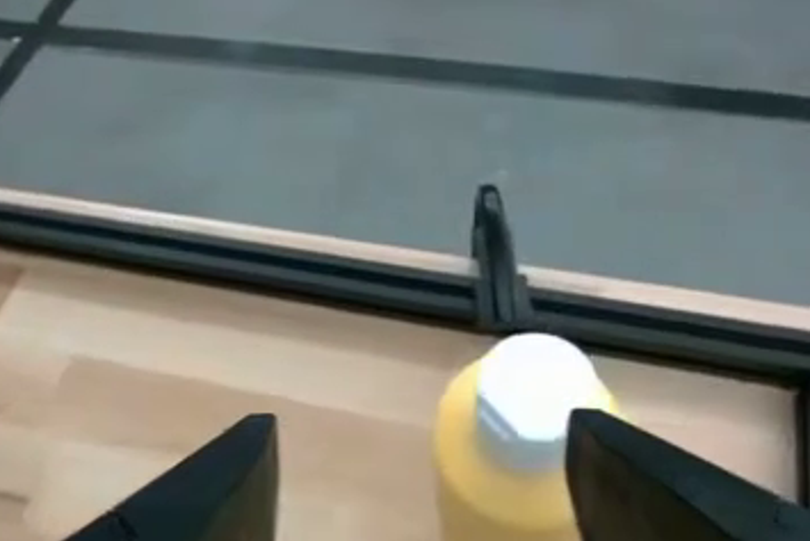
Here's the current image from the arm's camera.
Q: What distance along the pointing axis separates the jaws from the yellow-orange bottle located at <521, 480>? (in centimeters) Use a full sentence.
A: Depth-wise, along the approach, the yellow-orange bottle located at <521, 480> lies in front of the fingers by 6.1 centimeters.
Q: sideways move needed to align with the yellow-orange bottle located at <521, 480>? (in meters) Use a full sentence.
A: Measured left/right from the fingertips, the yellow-orange bottle located at <521, 480> sits 0.026 meters to the right.
